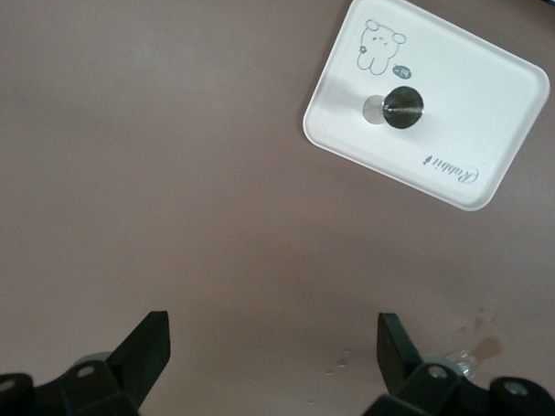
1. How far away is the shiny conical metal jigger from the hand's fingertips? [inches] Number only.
12.4
